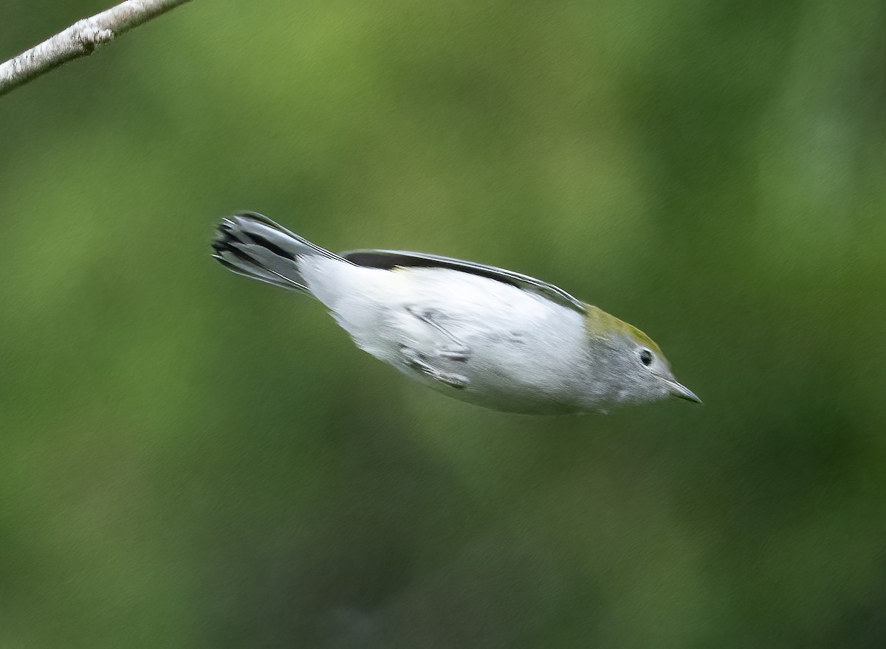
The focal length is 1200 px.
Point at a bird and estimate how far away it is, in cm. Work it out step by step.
Pixel: (464, 321)
Endpoints: (212, 243), (697, 400)
Apparent span = sqrt((697 - 212)**2 + (400 - 243)**2) = 510 px
True span ~ 11.5 cm
Depth = focal length * true span / apparent span = 1200 * 11.5 / 510 = 27.1 cm
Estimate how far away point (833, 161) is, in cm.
36.6
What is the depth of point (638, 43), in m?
0.374
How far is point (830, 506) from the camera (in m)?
0.372
